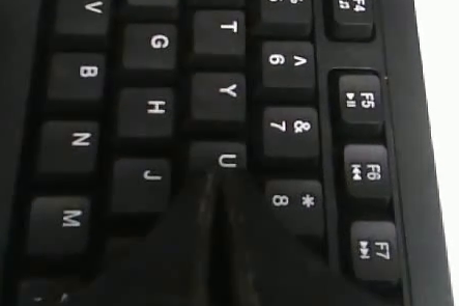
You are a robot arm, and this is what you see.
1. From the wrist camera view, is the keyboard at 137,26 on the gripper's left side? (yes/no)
Yes.
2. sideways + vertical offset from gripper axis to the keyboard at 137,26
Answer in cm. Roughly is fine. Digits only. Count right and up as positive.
(-2, 4)
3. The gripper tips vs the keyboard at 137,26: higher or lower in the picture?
Lower.
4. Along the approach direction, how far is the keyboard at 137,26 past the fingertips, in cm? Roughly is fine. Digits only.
4
